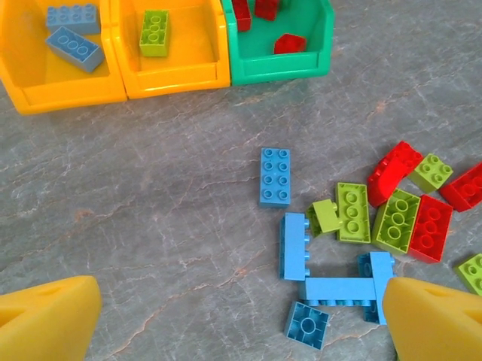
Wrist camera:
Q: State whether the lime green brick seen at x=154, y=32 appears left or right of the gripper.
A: left
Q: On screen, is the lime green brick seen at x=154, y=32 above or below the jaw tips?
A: above
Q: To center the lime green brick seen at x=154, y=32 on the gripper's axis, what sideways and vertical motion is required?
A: 11.3cm left, 7.9cm up
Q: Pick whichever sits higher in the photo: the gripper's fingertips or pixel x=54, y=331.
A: the gripper's fingertips
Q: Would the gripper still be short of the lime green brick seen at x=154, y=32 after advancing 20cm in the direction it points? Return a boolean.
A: true
